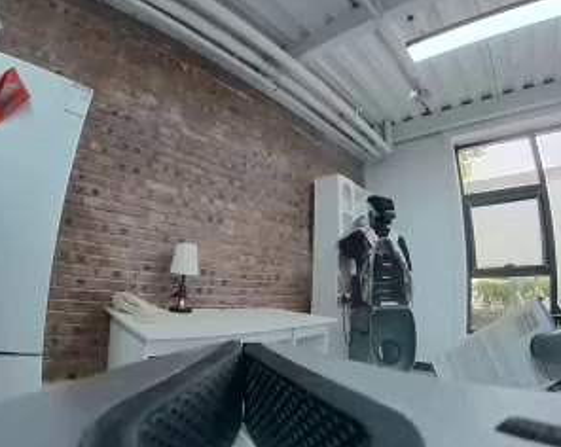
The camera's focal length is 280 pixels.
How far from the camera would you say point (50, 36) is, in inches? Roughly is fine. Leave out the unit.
41
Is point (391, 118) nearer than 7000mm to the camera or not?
Yes.
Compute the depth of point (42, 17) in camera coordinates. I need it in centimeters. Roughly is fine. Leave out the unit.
100
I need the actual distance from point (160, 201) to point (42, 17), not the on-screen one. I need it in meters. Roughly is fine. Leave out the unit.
1.26
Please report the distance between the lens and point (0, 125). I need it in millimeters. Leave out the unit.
524
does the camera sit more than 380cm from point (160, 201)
No.
